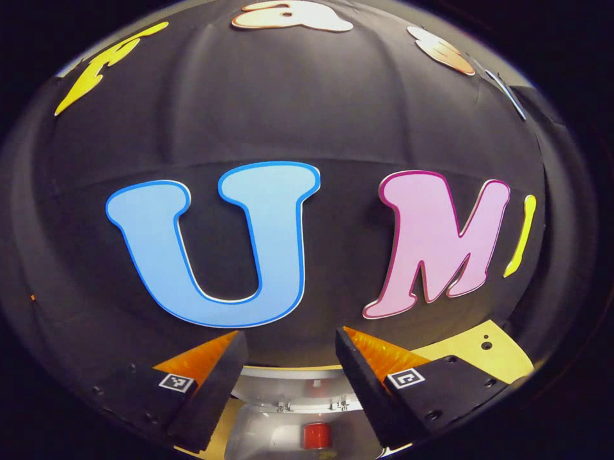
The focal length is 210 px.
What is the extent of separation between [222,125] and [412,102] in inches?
11.63

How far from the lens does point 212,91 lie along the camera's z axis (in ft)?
0.66

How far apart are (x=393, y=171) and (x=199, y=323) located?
441mm

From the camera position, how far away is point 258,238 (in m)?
0.28

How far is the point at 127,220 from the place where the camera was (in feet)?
0.74

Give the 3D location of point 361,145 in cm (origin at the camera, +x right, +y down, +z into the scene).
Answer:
(7.7, -13.3, 25.5)

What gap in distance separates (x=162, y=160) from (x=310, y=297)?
1.098 feet

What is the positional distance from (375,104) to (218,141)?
0.23m

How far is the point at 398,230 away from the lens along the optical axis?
0.30m

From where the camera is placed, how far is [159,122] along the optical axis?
19.8 cm

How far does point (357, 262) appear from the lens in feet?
1.03

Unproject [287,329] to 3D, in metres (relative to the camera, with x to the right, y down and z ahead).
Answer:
(-0.034, 0.220, 0.352)

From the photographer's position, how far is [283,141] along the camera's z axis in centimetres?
24.2

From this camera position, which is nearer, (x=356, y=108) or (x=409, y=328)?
(x=356, y=108)

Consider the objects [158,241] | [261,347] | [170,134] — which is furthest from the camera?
[261,347]

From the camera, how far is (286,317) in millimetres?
336

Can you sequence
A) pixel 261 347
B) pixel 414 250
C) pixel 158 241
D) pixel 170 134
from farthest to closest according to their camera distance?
pixel 261 347
pixel 414 250
pixel 158 241
pixel 170 134

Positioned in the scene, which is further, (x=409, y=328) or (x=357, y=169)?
(x=409, y=328)

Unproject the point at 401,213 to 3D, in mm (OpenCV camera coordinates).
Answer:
(146, -29, 290)

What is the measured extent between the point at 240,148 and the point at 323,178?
118 mm

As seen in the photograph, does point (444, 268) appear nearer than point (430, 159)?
No

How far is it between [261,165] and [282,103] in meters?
0.11

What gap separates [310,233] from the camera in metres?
0.29
